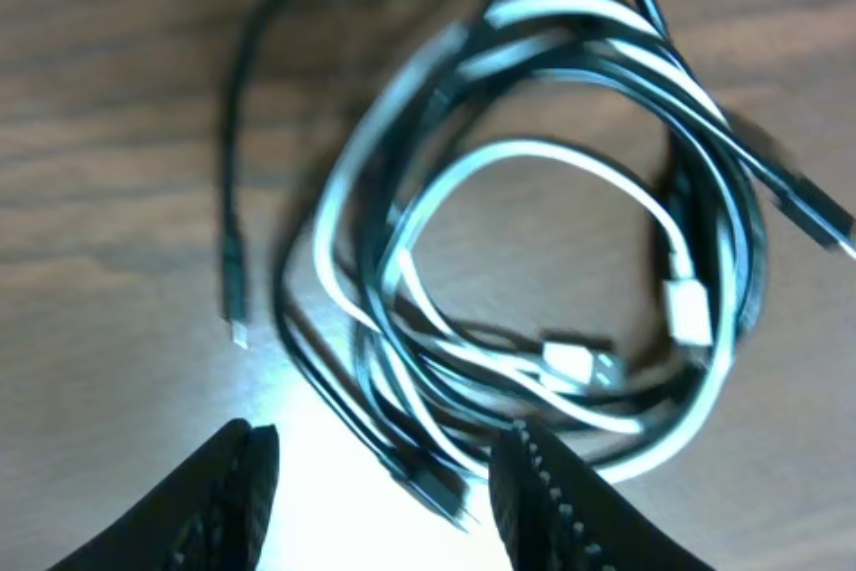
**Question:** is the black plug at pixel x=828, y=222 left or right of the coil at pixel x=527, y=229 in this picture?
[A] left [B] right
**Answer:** B

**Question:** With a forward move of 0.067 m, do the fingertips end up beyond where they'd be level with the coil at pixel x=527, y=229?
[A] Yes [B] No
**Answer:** B

